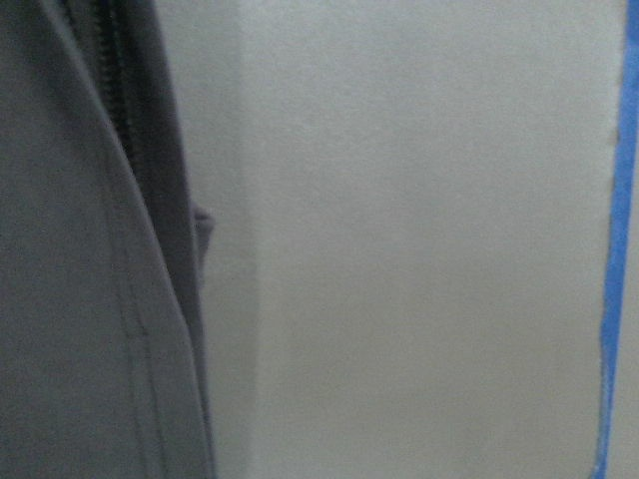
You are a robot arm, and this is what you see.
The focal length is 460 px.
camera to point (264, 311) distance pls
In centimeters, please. 15.6
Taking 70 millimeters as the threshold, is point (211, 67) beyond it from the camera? Yep.
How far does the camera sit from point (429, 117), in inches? 6.4
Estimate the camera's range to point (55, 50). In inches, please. 5.1
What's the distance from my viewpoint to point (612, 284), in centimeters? 19.4
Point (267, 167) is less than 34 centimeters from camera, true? Yep.
